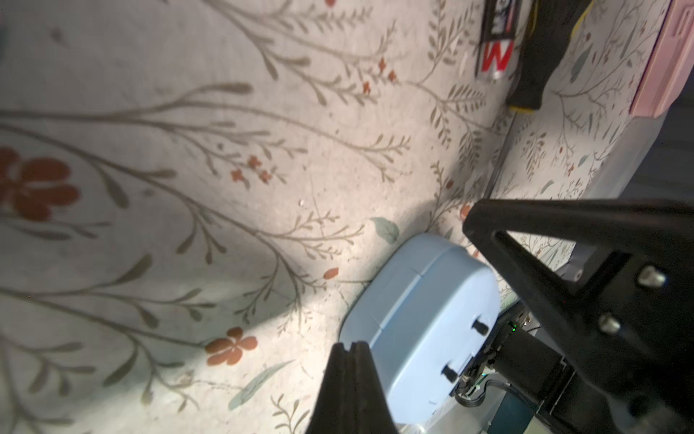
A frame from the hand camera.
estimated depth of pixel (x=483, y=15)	10.8 centimeters
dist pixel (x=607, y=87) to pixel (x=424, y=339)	31.5 centimeters
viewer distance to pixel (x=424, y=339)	10.3 centimeters
